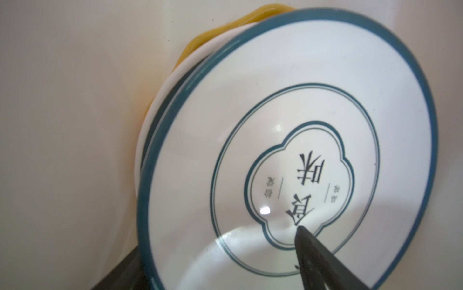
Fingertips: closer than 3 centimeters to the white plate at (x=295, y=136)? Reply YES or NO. NO
